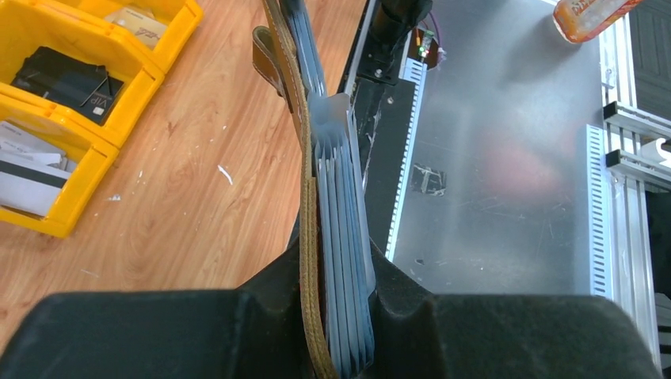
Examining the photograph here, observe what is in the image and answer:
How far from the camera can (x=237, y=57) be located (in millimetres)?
532

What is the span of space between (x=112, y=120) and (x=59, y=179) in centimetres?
9.3

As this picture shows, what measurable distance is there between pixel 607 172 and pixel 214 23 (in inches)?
29.05

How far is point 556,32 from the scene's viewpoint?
710mm

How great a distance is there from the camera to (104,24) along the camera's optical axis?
416mm

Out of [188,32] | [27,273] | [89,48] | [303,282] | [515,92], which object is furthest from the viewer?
[515,92]

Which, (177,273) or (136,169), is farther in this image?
(136,169)

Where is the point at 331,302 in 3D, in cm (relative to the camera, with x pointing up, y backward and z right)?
(-2.4, -7.2, -0.1)

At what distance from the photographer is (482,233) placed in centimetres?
52.5

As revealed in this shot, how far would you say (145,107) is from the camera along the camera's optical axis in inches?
18.81

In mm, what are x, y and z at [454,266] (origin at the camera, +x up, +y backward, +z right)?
(-113, -498, 175)

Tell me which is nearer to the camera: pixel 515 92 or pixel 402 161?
pixel 402 161

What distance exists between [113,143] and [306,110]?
16.54 inches

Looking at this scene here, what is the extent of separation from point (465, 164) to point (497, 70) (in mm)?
224

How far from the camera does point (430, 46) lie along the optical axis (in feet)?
2.045

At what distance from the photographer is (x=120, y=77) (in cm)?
47.9

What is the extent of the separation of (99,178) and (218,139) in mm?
150

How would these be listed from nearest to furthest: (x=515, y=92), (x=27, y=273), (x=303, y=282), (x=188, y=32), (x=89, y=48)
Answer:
(x=303, y=282) → (x=27, y=273) → (x=89, y=48) → (x=188, y=32) → (x=515, y=92)

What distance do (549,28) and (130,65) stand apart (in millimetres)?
787

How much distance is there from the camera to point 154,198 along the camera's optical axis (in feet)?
1.452

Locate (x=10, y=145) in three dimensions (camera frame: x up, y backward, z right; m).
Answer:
(0.053, -0.419, -0.394)

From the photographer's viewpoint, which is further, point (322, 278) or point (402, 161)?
point (402, 161)

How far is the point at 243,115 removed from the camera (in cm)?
50.5
